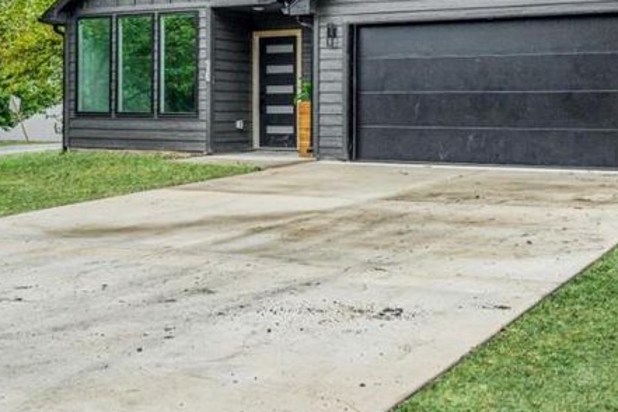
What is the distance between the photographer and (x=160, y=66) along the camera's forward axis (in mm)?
14655

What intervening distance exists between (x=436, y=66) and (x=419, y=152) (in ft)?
4.24

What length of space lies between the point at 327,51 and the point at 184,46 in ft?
9.94

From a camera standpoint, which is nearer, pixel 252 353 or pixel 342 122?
pixel 252 353

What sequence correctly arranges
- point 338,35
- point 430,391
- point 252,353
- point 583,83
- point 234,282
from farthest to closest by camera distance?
point 338,35, point 583,83, point 234,282, point 252,353, point 430,391

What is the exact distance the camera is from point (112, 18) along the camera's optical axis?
15.0m

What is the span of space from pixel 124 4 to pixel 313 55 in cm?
410

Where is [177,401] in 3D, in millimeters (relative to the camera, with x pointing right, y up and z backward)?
(-480, -721, -3228)

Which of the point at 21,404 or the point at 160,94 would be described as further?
the point at 160,94

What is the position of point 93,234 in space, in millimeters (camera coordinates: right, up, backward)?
(-1725, -215, -6959)

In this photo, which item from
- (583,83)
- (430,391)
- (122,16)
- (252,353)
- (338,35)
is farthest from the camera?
(122,16)

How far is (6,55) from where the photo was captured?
23.6 m

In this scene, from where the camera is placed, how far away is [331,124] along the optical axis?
1267 centimetres

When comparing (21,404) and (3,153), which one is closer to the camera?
(21,404)

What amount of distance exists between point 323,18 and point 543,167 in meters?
4.17

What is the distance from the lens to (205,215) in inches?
305

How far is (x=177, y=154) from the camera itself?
14.2 m

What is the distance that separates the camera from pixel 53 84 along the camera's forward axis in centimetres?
2484

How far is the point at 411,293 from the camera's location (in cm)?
457

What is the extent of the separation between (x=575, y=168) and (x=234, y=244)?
604 cm

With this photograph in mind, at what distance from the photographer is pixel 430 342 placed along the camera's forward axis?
3671mm

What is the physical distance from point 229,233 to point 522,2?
6157 millimetres

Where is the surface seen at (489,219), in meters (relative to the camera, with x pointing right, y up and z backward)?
(1.54, -0.12, -6.89)
